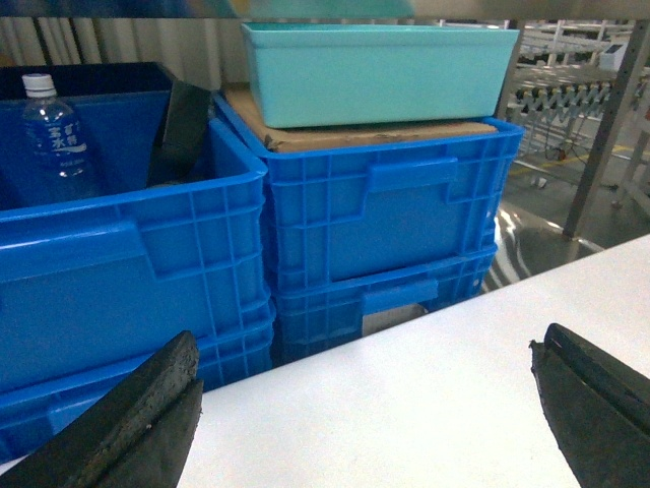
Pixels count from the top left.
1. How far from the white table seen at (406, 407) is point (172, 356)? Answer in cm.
34.2cm
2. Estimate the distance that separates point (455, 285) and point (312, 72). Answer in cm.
32.4cm
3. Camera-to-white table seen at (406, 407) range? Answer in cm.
38.9cm
